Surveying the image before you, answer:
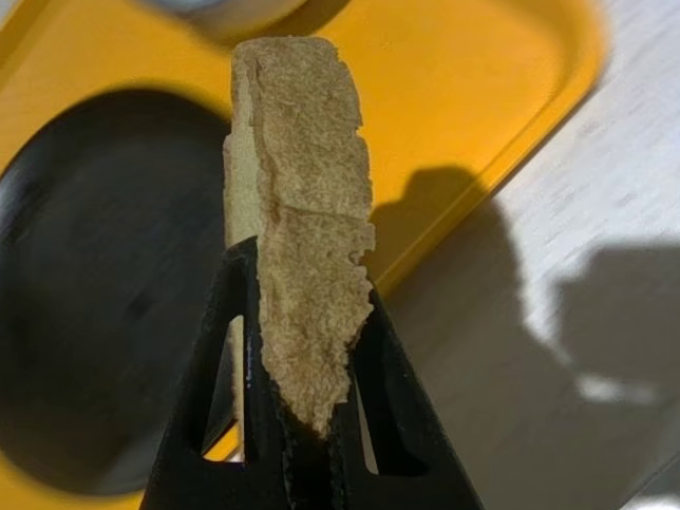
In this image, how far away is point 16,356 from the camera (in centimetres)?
32.8

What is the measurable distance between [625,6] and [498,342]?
0.132m

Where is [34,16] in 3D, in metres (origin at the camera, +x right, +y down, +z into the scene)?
(-0.181, -0.143, 0.389)

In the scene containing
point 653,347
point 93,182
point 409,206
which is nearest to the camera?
point 653,347

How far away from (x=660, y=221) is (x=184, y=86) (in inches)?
8.74

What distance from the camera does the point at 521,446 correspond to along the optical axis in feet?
0.809

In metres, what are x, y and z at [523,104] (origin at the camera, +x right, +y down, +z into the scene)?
(0.068, -0.057, 0.280)

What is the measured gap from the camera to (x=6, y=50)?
39.1cm

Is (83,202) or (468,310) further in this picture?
(83,202)

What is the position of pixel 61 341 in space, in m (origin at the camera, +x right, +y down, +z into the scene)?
(-0.138, 0.043, 0.321)

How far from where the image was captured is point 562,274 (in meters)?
0.258

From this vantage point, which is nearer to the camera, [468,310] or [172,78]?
[468,310]

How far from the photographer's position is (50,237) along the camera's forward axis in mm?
340

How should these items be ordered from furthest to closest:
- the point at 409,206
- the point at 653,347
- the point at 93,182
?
the point at 93,182 → the point at 409,206 → the point at 653,347

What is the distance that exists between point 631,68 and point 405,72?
84mm

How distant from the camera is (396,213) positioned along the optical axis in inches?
11.29

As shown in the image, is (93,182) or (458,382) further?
(93,182)

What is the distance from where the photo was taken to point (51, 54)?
1.271 feet

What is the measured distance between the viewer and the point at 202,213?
30.6 cm

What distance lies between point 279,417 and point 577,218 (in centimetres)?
19.6

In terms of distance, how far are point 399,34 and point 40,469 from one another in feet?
0.850

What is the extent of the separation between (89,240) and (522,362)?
0.210 m

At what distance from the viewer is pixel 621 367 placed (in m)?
0.243
